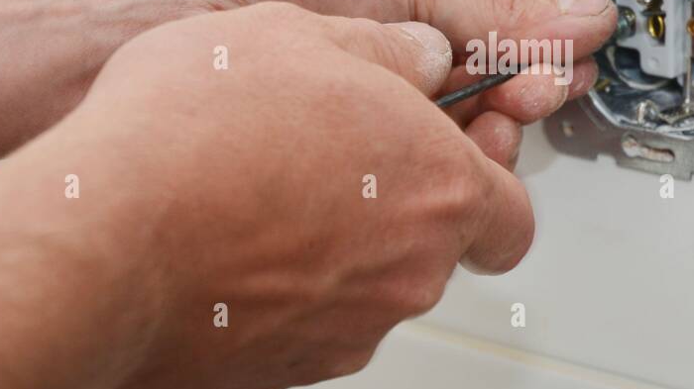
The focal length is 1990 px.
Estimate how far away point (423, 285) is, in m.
0.48
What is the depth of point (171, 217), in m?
0.42
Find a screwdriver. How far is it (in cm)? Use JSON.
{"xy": [475, 88], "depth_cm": 51.8}
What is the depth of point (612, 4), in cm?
52.3
